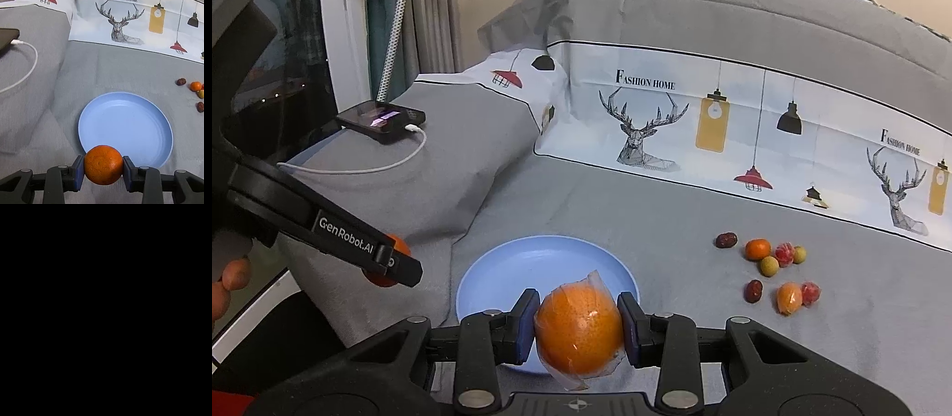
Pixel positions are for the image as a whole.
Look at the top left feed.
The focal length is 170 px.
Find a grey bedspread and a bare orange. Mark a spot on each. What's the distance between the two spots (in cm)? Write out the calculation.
Grey bedspread: at (121, 69), depth ≈ 48.2 cm
Bare orange: at (103, 164), depth ≈ 12.9 cm
Difference across the image ≈ 18.7 cm
Depth difference = 48.2 - 12.9 = 35.3 cm
Distance = sqrt(difference across the image^2 + depth difference^2) = sqrt(18.7^2 + 35.3^2) = 39.9 cm
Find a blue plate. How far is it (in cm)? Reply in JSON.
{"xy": [125, 123], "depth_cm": 36.9}
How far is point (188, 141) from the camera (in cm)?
36.8
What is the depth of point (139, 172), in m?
0.106
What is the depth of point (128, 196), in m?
0.288
